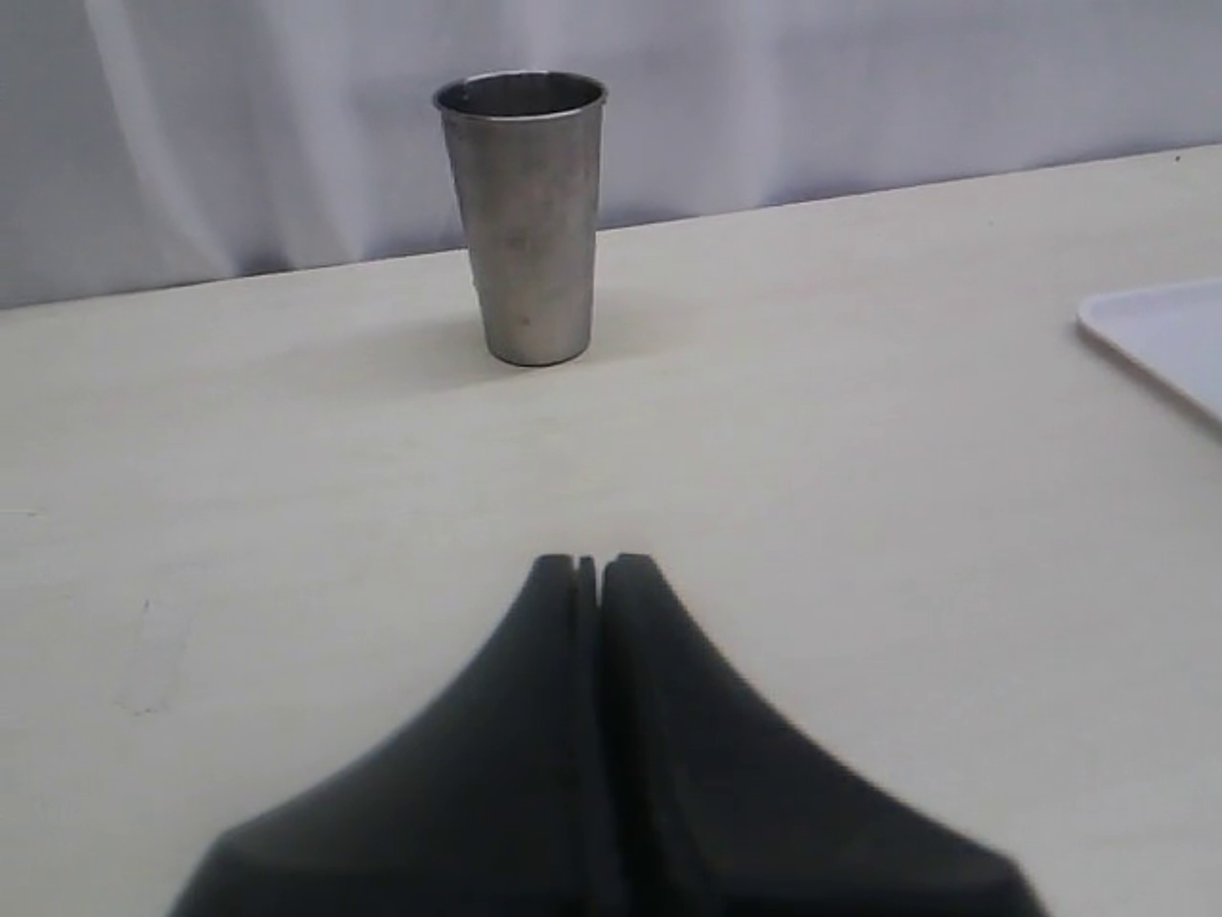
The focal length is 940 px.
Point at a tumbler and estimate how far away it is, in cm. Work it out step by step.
Position in the image: (526, 214)
Opposite edges: (520, 73), (520, 365)
Span in the image = 365 − 73 = 292 px
Real span ≈ 15.8 cm
Distance from the camera = focal length × real span / span in the image = 940 × 15.8 / 292 = 50.9 cm
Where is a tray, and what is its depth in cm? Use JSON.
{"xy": [1169, 339], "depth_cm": 52.4}
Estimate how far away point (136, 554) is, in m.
0.407
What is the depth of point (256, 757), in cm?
31.7
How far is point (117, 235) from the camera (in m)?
0.612
